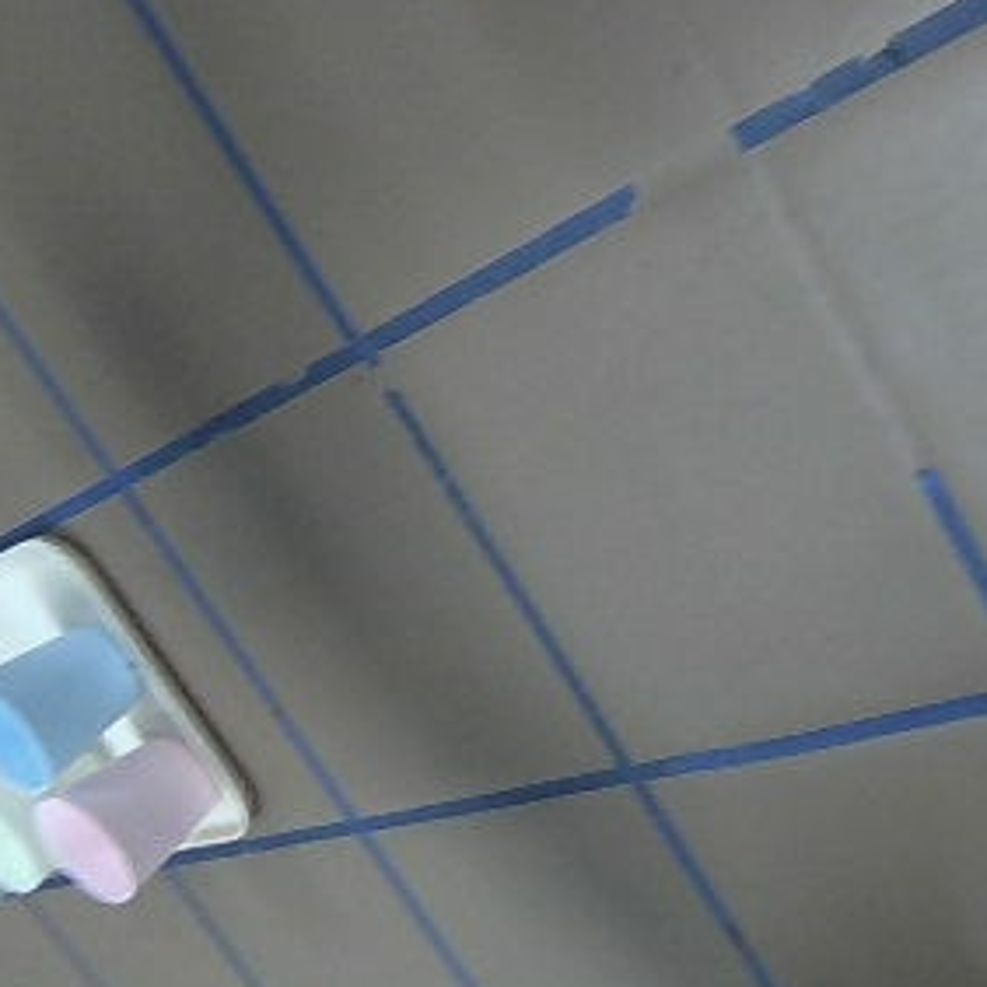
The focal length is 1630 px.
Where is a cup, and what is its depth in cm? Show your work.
Pixel: (110, 827)
Edges: (58, 865), (211, 779)
Size in pixels = sqrt((211 - 58)**2 + (865 - 779)**2) = 176 px
Real size ~ 9.9 cm
Depth = focal length * real size / size in pixels = 1630 * 9.9 / 176 = 91.7 cm
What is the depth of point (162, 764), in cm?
98.1
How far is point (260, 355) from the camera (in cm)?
76.6
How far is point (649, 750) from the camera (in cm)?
77.7
